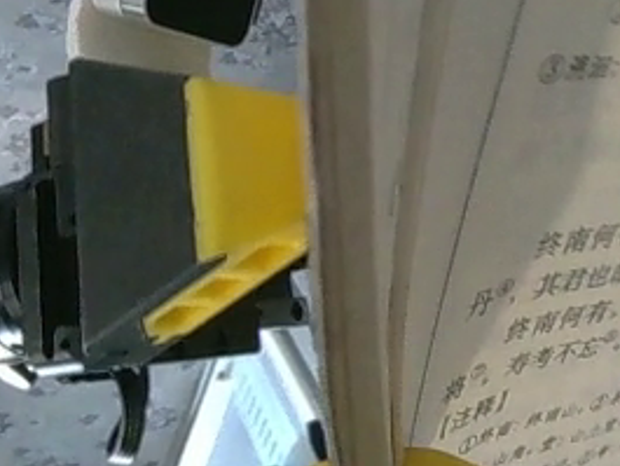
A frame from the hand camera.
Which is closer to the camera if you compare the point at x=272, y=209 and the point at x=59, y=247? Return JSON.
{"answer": "point at x=272, y=209"}
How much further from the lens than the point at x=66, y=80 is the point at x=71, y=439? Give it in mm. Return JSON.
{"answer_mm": 549}
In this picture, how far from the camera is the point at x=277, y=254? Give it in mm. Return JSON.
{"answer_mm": 181}
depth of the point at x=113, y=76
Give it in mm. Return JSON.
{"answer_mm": 184}
